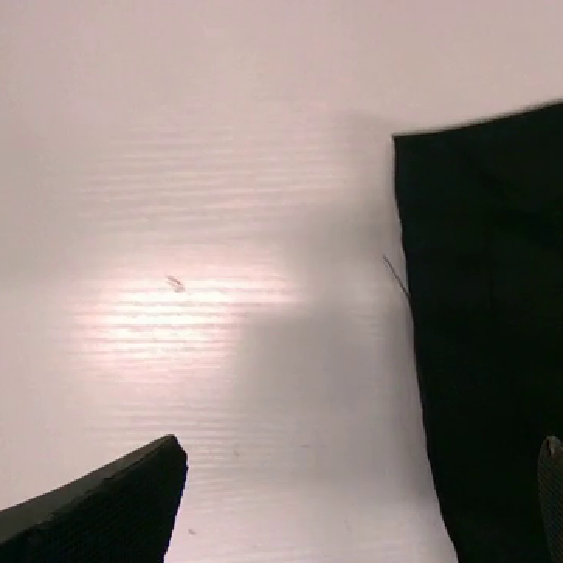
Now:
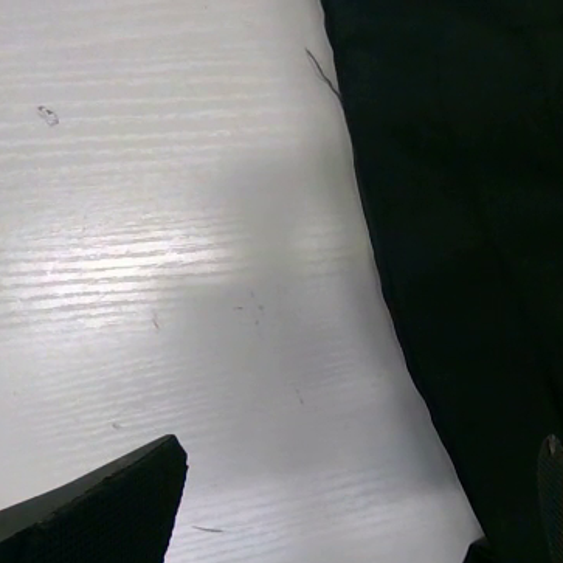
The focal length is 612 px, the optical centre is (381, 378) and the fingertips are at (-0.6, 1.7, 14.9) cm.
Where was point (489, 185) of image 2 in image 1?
[526, 367]
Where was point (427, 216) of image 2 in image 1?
[470, 388]
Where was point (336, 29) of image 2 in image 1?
[412, 242]
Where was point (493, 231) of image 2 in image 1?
[526, 406]
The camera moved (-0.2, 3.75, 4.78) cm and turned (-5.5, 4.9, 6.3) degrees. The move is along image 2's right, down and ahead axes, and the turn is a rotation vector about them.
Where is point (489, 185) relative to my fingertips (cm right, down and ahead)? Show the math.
Match in image 1: (526, 367)
Lens distortion: small
Without the rotation = (526, 367) rotated by (5.5, -4.9, -6.3) degrees = (467, 296)
Shift in y = 296 - 185 = 111 px
Pixels from centre = 296 - 378 = -82 px
Depth = (focal length * move down - pixels from centre * move ahead) / shift = (612 * 3.75 - (-82) * 4.78) / 111 = (2295 - (-391.96)) / 111 = 2686.96 / 111 = 24.2 cm
Right of the camera = (x - centre x) * depth / focal length = (489 - 381) * 24.2 / 612 = 4.3 cm
Down from the camera = (y - centre y) * depth / focal length = (185 - 378) * 24.2 / 612 = -7.6 cm
From the fingertips = (right, down, depth) - fingertips = (4.3, -7.6, 24.2) - (-0.6, 1.7, 14.9) = (4.9, -9.3, 9.3) cm
If I closed now, would that point be between the fingertips? no
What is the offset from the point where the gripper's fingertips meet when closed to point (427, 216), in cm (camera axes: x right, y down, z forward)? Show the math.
Match in image 1: (470, 388)
Lens distortion: small
Without the rotation = (470, 388) rotated by (5.5, -4.9, -6.3) degrees = (415, 322)
Shift in y = 322 - 216 = 106 px
Pixels from centre = 322 - 378 = -56 px
Depth = (focal length * move down - pixels from centre * move ahead) / shift = (612 * 3.75 - (-56) * 4.78) / 106 = (2295 - (-267.68)) / 106 = 2562.68 / 106 = 24.2 cm
Right of the camera = (x - centre x) * depth / focal length = (427 - 381) * 24.2 / 612 = 1.8 cm
Down from the camera = (y - centre y) * depth / focal length = (216 - 378) * 24.2 / 612 = -6.4 cm
From the fingertips = (right, down, depth) - fingertips = (1.8, -6.4, 24.2) - (-0.6, 1.7, 14.9) = (2.4, -8.1, 9.3) cm
If I closed now, would that point be between the fingertips? no
